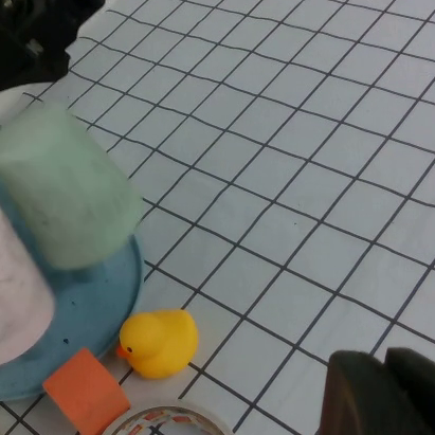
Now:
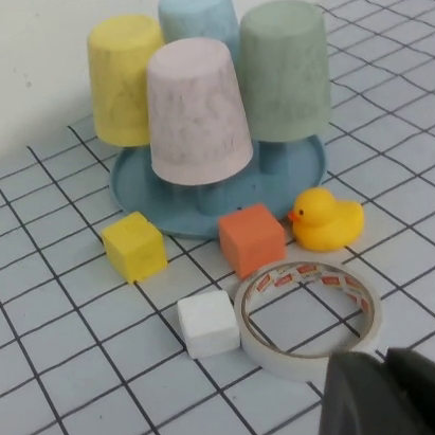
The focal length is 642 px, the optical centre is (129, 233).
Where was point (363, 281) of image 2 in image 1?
[212, 417]
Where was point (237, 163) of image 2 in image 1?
[42, 321]
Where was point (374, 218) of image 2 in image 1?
[206, 316]
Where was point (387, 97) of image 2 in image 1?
[184, 147]
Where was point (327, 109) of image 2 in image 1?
[123, 217]
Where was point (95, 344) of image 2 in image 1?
out of view
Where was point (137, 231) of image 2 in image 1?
out of view
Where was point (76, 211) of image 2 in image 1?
out of view
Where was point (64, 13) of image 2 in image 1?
out of view
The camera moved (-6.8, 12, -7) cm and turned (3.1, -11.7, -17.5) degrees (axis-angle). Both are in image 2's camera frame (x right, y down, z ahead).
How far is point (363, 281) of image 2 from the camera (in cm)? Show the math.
Same point in image 1: (212, 417)
Lens distortion: small
Without the rotation = (212, 417) rotated by (-3.1, 11.7, 17.5) degrees = (282, 501)
Shift in y = 501 - 281 = 220 px
Pixels from centre = 501 - 233 = 268 px
Depth = (focal length * move down - pixels from centre * move ahead) / shift = (642 * 12 - 268 * (-7)) / 220 = (7704 - (-1876)) / 220 = 9580 / 220 = 43.5 cm
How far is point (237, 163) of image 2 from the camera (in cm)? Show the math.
Same point in image 1: (42, 321)
Lens distortion: small
Without the rotation = (42, 321) rotated by (-3.1, 11.7, 17.5) degrees = (144, 345)
Shift in y = 345 - 163 = 182 px
Pixels from centre = 345 - 233 = 112 px
Depth = (focal length * move down - pixels from centre * move ahead) / shift = (642 * 12 - 112 * (-7)) / 182 = (7704 - (-784)) / 182 = 8488 / 182 = 46.6 cm
